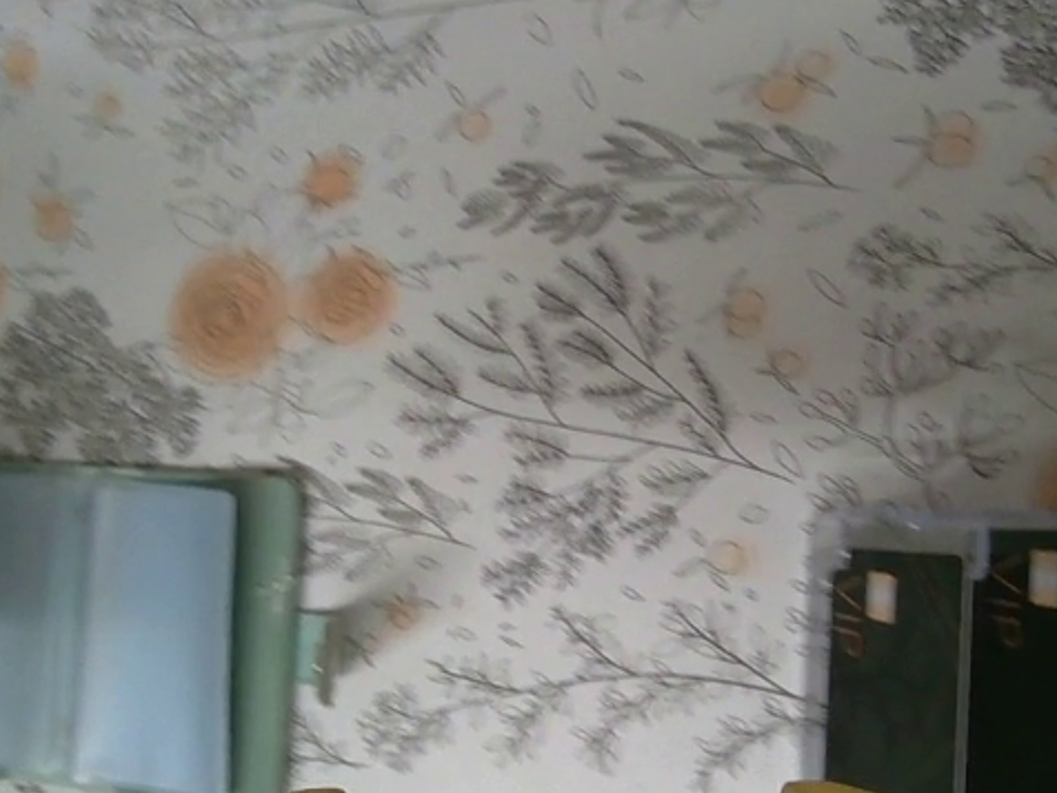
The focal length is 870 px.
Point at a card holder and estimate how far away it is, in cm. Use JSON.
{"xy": [72, 629], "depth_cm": 28.2}
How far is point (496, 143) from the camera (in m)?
0.258
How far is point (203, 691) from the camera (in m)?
0.267
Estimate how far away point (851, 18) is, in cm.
23.6
